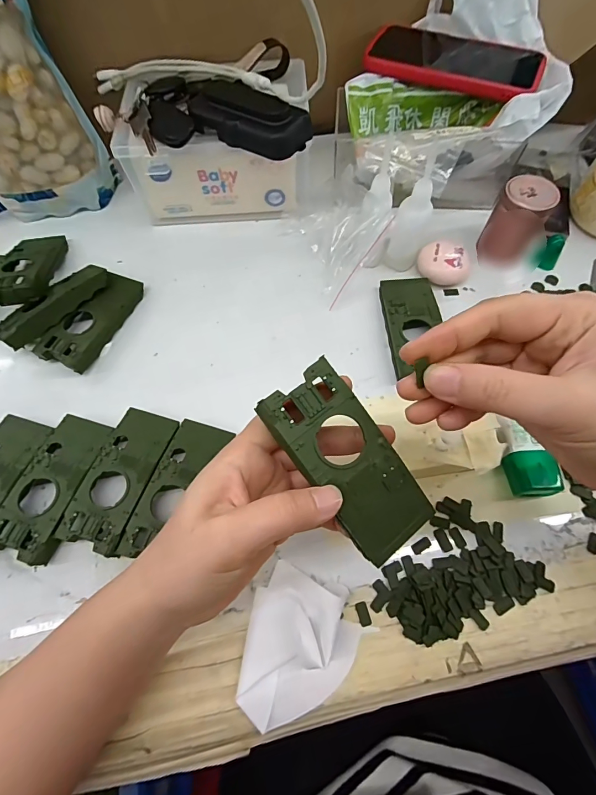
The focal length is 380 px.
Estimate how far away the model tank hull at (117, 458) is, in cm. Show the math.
Edge pixels: (161, 416), (94, 551)
True size ≈ 11.3 cm
Size in the image = √((161 - 94)² + (551 - 416)²) = 151 px
Depth = focal length × true size / size in the image = 380 × 11.3 / 151 = 28.4 cm
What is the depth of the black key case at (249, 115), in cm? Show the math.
Edge pixels: (189, 87), (311, 138)
True size ≈ 11.2 cm
Size in the image = √((311 - 189)² + (138 - 87)²) = 132 px
Depth = focal length × true size / size in the image = 380 × 11.2 / 132 = 32.2 cm
